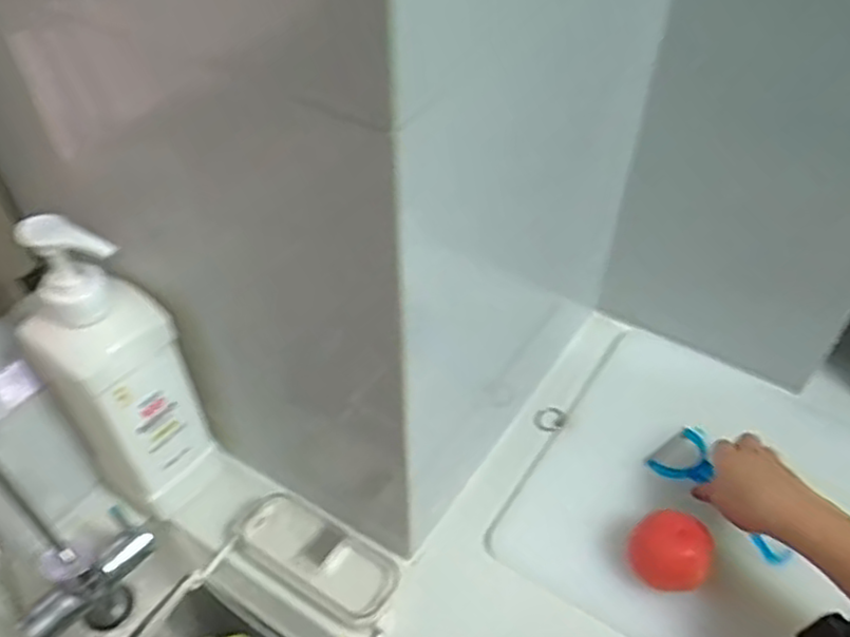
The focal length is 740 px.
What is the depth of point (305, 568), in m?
0.60
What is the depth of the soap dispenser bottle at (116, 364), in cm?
54.6
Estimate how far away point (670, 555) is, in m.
0.56
